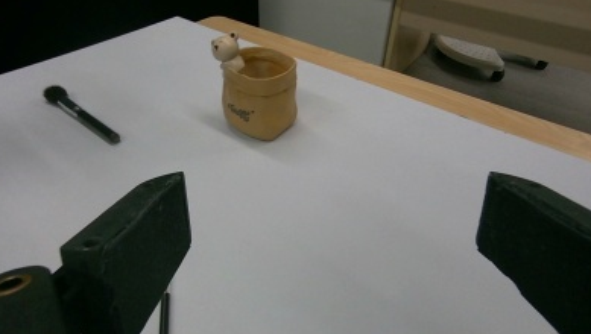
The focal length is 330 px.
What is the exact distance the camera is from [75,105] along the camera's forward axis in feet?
1.318

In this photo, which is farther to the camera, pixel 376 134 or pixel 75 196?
pixel 376 134

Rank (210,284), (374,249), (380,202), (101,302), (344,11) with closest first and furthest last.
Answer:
(101,302) < (210,284) < (374,249) < (380,202) < (344,11)

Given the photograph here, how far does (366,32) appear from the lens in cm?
146.3

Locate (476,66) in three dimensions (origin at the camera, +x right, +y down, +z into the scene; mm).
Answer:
(943, -527, 1684)

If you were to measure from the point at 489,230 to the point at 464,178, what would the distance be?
261 millimetres

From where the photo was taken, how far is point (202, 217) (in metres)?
0.291

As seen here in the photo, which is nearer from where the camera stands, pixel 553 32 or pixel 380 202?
pixel 380 202

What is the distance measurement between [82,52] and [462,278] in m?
0.611

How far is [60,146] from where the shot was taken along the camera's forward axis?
1.185 feet

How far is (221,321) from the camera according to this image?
22.6 centimetres

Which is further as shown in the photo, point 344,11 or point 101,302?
point 344,11

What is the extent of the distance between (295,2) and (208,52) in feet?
3.775

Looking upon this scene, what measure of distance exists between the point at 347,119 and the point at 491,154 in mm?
164

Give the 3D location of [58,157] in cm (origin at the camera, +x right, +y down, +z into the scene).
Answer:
(-24.7, -1.0, 34.8)

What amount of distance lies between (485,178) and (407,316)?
0.177 meters

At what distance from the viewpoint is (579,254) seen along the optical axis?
2.59 inches

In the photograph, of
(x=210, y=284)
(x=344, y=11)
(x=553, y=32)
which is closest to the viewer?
(x=210, y=284)

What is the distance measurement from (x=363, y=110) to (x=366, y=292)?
241mm

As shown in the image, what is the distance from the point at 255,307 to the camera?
23.3cm

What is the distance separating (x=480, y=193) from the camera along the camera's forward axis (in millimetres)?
312

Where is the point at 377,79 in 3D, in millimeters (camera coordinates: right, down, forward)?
(128, -136, 510)

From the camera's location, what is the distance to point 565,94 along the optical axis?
161.4 cm
